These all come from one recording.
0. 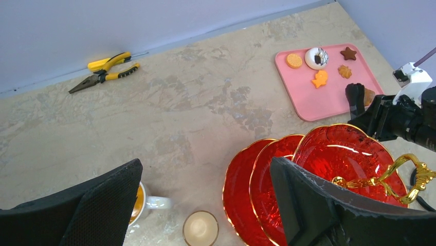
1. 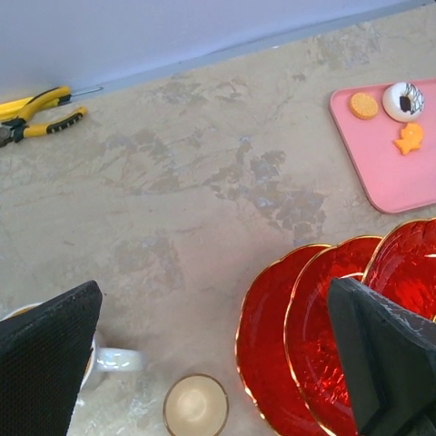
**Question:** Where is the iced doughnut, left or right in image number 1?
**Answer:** right

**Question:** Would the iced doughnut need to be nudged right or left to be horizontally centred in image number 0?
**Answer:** left

